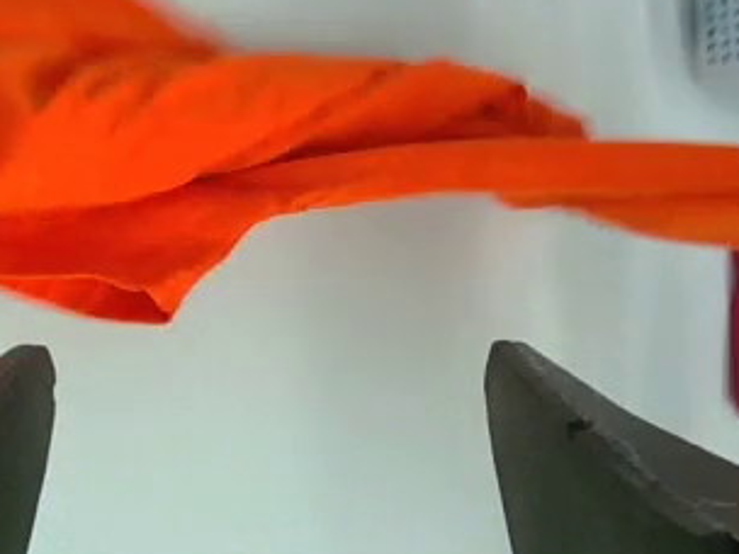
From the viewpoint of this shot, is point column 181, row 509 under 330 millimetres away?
no

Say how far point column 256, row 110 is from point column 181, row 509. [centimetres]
20.2 centimetres

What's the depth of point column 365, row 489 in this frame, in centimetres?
55.4 centimetres

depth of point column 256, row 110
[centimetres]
45.0 centimetres

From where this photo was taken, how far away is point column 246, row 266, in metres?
0.496 metres

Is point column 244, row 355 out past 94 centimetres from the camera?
no

